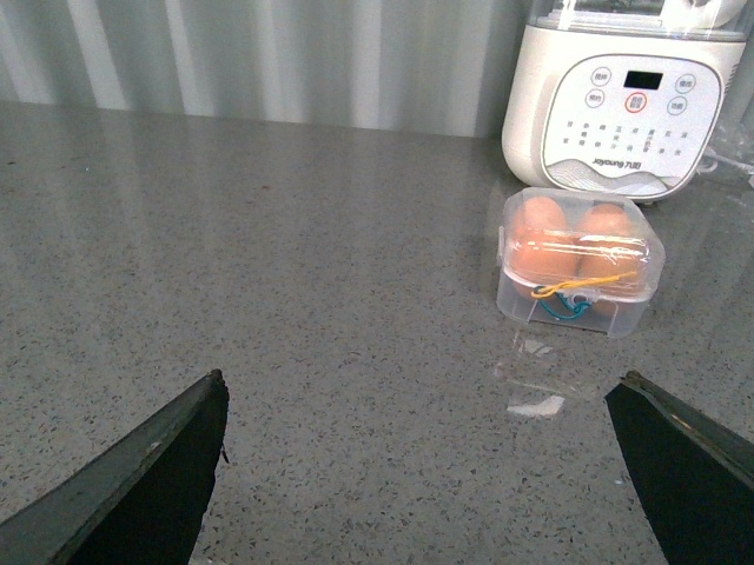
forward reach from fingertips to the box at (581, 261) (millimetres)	191
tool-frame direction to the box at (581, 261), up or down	down
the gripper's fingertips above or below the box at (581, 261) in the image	below
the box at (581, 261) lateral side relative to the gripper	right
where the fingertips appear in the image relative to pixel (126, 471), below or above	above
